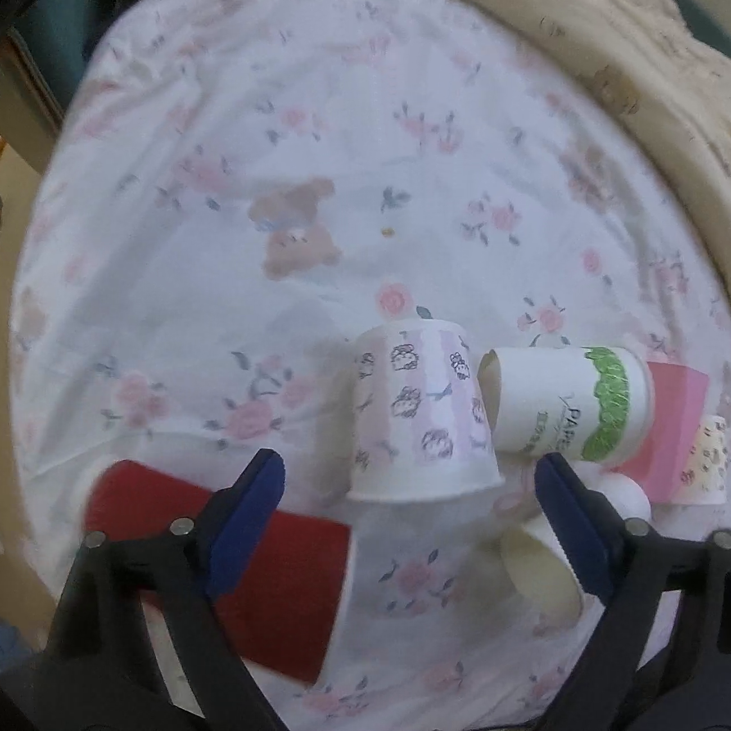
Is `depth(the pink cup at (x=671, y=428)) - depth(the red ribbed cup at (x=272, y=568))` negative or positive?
positive

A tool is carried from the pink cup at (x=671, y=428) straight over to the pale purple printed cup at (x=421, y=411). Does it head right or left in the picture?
left

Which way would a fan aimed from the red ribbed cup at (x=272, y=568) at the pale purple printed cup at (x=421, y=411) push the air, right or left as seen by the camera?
right

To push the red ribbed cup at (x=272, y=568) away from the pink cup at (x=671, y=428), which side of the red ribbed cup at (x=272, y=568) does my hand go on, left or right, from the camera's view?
right

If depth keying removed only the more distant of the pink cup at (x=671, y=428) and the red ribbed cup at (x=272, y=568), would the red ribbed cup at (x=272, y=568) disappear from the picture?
no

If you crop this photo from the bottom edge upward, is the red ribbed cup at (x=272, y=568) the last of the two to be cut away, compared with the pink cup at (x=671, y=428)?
no

